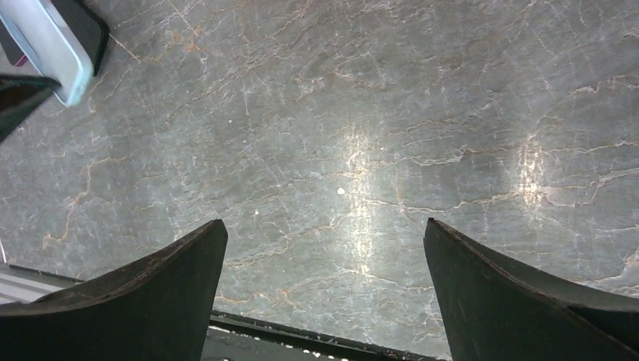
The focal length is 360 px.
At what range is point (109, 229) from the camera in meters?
0.481

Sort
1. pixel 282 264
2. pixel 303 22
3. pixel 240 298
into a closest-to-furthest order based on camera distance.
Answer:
1. pixel 303 22
2. pixel 282 264
3. pixel 240 298

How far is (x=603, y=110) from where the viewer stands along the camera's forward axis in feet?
0.761

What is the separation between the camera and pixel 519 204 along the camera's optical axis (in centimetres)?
26.3

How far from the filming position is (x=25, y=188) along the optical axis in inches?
21.73

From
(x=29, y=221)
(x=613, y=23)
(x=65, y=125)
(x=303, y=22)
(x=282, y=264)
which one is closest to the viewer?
(x=613, y=23)

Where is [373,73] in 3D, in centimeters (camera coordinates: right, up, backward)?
(4.5, 8.9, -29.4)

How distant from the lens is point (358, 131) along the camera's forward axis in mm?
308

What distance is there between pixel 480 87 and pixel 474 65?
1.7 centimetres

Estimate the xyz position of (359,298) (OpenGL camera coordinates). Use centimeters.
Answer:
(3.8, -11.3, -33.5)

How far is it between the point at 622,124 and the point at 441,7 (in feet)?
0.485

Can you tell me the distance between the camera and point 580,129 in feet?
0.784

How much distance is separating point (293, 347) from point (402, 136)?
25.2 cm

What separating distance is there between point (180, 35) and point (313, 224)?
24.0cm

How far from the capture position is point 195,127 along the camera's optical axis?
0.386 m

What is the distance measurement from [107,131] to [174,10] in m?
0.179

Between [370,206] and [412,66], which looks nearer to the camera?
[412,66]

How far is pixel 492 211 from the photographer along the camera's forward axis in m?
0.272

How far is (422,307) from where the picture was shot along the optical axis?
30.9cm

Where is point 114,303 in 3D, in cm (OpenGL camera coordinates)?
(-4.2, -2.6, -7.4)

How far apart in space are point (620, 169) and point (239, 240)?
13.25 inches

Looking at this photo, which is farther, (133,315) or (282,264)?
(282,264)

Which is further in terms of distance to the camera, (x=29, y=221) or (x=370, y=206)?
(x=29, y=221)
